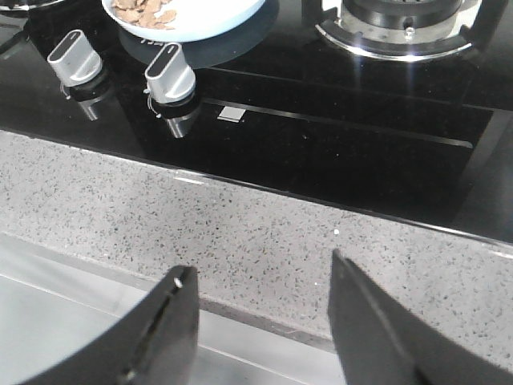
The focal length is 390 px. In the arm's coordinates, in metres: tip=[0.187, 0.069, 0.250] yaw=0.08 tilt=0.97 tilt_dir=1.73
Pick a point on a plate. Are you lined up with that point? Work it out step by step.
Plate: at (202, 19)
Where the gripper would land if lowered vertically: (292, 375)
Offset right in the picture ≈ -0.069 m
Offset up in the picture ≈ 0.325 m
Picture right, in the arm's axes = (cos(yaw), sin(yaw)) = (cos(0.08), sin(0.08)) = (0.997, 0.080)
Picture up, in the arm's axes = (-sin(yaw), cos(yaw)) = (-0.080, 0.997)
Move = offset right × picture right + offset up × picture up = -0.069 × (0.997, 0.080) + 0.325 × (-0.080, 0.997) = (-0.095, 0.319) m
Goal = tip + move = (0.187, 0.069) + (-0.095, 0.319) = (0.092, 0.388) m
Length of the move = √((-0.095)² + 0.319²) = 0.333 m
Lined up (within 0.02 m)? 0.333 ≥ 0.02, so no
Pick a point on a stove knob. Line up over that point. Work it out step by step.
Stove knob: at (74, 59)
Where the gripper would land if lowered vertically: (292, 375)
Offset right in the picture ≈ -0.174 m
Offset up in the picture ≈ 0.250 m
Picture right, in the arm's axes = (cos(yaw), sin(yaw)) = (cos(0.08), sin(0.08)) = (0.997, 0.080)
Picture up, in the arm's axes = (-sin(yaw), cos(yaw)) = (-0.080, 0.997)
Move = offset right × picture right + offset up × picture up = -0.174 × (0.997, 0.080) + 0.250 × (-0.080, 0.997) = (-0.193, 0.235) m
Goal = tip + move = (0.187, 0.069) + (-0.193, 0.235) = (-0.006, 0.304) m
Length of the move = √((-0.193)² + 0.235²) = 0.304 m
Lined up to begin with (within 0.02 m)? 0.304 ≥ 0.02, so no
